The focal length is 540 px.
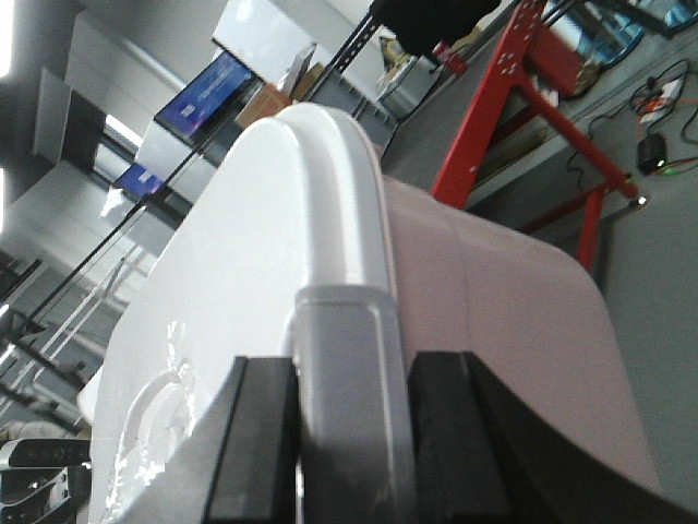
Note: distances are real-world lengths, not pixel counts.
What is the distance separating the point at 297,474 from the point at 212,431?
0.016m

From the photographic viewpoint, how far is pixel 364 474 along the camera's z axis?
88 mm

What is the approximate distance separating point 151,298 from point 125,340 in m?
0.036

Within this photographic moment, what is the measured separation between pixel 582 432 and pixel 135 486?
0.528 ft

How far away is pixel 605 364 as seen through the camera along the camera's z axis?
0.643ft

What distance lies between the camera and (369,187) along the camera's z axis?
0.125 metres

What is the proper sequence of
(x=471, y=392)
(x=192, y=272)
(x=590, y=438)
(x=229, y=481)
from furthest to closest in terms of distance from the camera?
(x=192, y=272) > (x=590, y=438) > (x=471, y=392) > (x=229, y=481)

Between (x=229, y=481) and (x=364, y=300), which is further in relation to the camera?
(x=364, y=300)

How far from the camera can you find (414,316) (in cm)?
12.0

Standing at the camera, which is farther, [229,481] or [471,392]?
[471,392]

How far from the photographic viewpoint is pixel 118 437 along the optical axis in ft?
0.797

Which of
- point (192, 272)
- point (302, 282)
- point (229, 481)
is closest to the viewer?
point (229, 481)

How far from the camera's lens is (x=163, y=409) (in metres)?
0.203

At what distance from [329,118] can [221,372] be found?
0.086 meters

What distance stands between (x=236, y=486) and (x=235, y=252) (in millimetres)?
119

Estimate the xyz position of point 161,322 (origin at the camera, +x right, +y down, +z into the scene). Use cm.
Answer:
(-8.2, 3.5, 23.9)

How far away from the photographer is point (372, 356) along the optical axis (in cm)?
10.2

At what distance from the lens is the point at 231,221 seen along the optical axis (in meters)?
0.199

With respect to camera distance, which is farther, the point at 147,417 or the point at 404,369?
the point at 147,417

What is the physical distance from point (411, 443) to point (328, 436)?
1.4 centimetres

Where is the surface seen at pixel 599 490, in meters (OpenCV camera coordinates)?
(0.031, 0.031, 0.068)

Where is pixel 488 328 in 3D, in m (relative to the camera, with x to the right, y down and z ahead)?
(0.036, 0.022, 0.140)

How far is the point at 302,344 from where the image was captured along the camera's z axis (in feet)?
0.335
